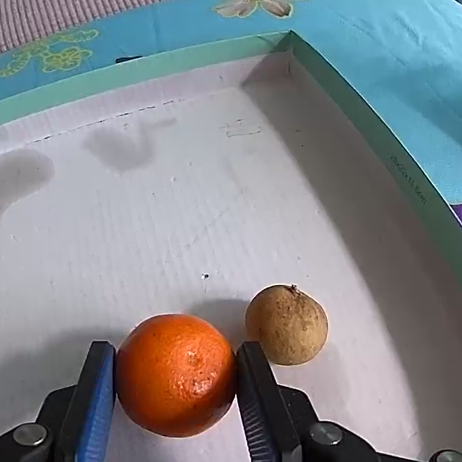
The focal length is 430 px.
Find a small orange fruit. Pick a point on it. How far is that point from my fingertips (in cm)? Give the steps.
Where the fingertips would meet: pixel (174, 362), depth ≈ 12.9 cm
Small orange fruit: pixel (175, 367), depth ≈ 10.6 cm
Forward = object depth - fingertip depth = 10.6 - 12.9 = -2.3 cm
Right of the fingertips ≈ 0.0 cm
Down from the fingertips ≈ -0.5 cm
Total distance = √(forward² + right² + down²) = √((-2.3)² + 0.0² + (-0.5)²) = 2.4 cm
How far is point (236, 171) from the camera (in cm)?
19.4
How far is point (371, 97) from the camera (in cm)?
21.4
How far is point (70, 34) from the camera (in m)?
0.31
